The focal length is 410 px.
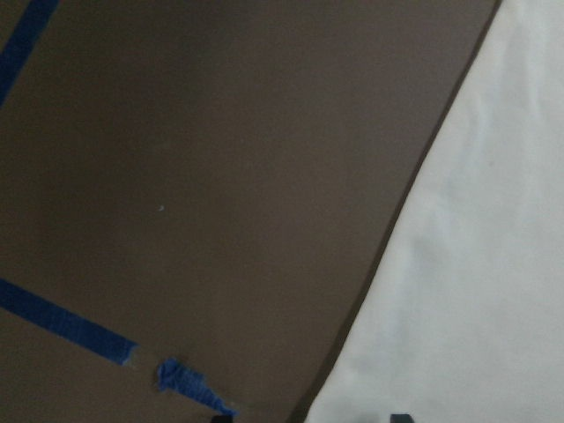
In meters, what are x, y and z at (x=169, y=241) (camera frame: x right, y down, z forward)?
(-0.044, 0.011, 0.160)

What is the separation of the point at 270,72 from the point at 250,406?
132mm

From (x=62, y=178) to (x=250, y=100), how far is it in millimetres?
80

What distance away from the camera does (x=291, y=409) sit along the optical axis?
16.1 cm

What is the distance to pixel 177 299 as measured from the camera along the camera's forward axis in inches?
6.29

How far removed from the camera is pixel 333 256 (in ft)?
0.535

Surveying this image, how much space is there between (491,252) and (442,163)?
0.135 feet

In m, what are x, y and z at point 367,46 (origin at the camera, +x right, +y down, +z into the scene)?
(0.035, -0.068, 0.167)

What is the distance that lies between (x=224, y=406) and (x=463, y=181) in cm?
13.1

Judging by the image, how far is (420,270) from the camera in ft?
0.540

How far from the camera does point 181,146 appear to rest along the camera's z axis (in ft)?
0.531

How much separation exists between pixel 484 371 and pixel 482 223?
60 mm

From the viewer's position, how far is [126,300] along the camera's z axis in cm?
15.9

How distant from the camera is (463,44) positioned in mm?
168

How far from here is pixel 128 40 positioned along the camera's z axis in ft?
0.532

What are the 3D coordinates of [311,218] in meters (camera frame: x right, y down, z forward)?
(0.012, 0.002, 0.163)

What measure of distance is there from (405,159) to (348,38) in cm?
5.5

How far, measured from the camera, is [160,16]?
163 millimetres
